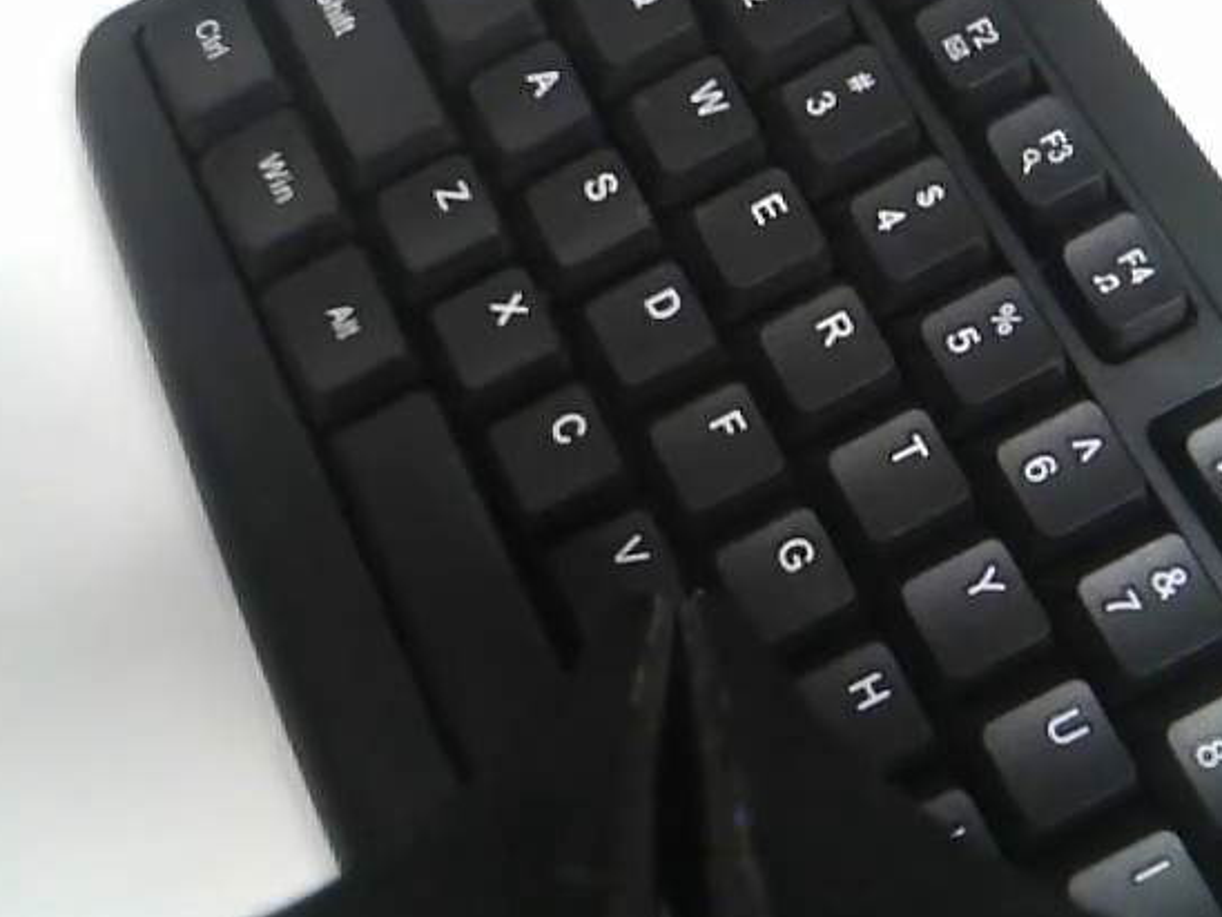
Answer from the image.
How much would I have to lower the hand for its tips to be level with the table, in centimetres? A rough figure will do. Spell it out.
Three centimetres
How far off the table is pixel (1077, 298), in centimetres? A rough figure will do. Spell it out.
Two centimetres
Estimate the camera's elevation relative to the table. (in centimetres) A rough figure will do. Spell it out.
Sixteen centimetres
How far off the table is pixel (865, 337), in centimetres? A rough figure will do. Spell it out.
Two centimetres
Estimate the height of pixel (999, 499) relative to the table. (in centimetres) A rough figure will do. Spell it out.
Two centimetres
